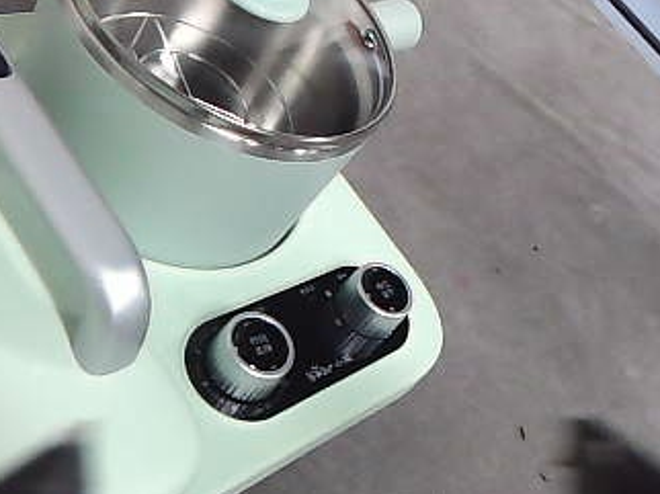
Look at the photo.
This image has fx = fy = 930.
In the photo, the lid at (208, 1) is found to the left of the gripper.
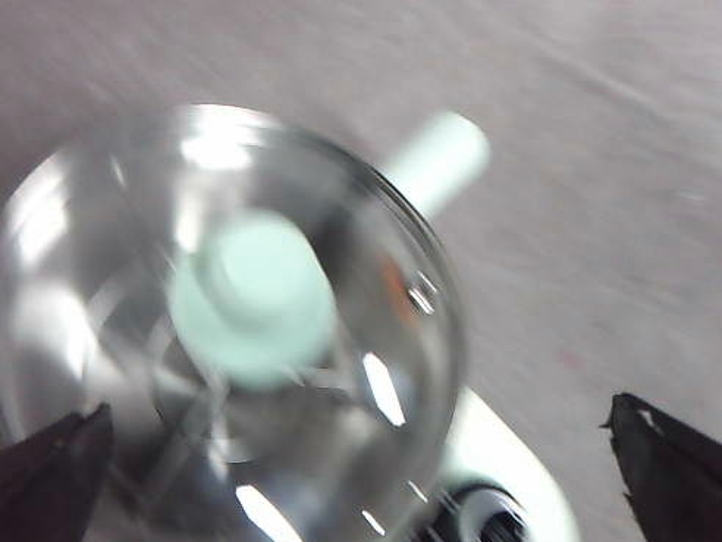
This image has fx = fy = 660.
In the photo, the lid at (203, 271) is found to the left of the gripper.
